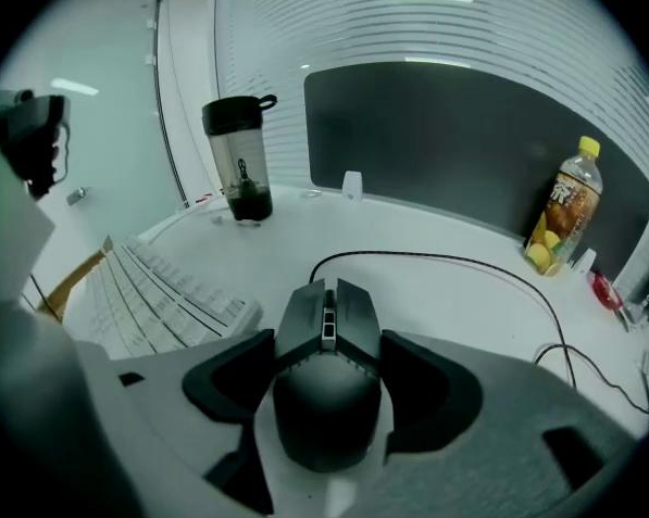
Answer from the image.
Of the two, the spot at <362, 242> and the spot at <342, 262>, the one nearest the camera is the spot at <342, 262>.
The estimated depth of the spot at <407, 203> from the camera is 283 mm.
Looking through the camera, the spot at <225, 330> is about 89 mm away.
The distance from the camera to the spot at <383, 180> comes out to 279 mm.
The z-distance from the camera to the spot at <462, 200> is 223 mm.
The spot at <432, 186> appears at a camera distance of 239 mm.
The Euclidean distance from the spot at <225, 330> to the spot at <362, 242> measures 175 mm.
